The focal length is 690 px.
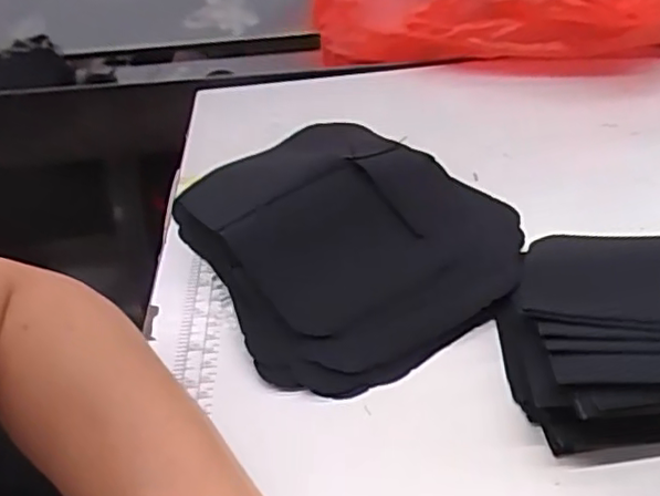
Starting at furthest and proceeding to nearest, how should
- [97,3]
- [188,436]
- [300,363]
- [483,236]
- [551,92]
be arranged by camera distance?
[97,3] → [551,92] → [483,236] → [300,363] → [188,436]

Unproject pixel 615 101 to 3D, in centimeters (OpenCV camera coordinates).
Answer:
(21.1, -10.8, 51.1)

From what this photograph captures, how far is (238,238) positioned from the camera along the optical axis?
0.403 metres

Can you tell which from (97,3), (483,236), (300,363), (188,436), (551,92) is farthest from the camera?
(97,3)

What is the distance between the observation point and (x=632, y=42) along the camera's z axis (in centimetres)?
52.7

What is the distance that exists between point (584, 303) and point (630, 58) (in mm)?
302

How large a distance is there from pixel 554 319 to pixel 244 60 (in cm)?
52.6

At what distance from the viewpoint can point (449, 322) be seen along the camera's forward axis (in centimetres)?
35.8

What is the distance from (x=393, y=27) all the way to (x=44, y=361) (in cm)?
41.2

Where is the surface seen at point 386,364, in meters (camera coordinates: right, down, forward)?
(0.028, 0.058, 0.347)

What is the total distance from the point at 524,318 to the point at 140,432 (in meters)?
0.187

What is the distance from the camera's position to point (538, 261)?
0.393 m

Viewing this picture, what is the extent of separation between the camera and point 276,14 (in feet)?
2.607

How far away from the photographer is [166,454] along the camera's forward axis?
0.264 metres

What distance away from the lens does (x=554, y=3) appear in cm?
53.2

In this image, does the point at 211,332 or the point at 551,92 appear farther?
the point at 551,92

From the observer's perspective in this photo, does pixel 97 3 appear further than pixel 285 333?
Yes

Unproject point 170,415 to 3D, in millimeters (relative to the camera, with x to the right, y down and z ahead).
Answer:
(-64, 68, 279)

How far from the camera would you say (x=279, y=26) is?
792mm

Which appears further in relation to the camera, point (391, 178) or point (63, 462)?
point (391, 178)

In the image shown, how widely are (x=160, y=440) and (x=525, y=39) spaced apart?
0.421m

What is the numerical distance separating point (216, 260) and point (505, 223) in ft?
0.589

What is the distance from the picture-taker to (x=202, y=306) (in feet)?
1.305
